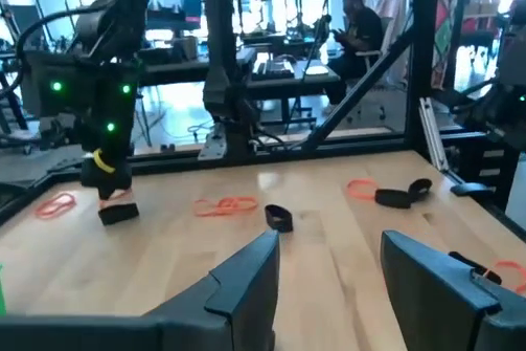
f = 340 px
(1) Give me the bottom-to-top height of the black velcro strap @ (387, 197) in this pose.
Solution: 17 mm
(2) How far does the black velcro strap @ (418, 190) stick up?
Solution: 19 mm
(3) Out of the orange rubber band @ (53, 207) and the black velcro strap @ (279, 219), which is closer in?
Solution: the black velcro strap
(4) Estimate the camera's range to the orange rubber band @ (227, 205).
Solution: 533 mm
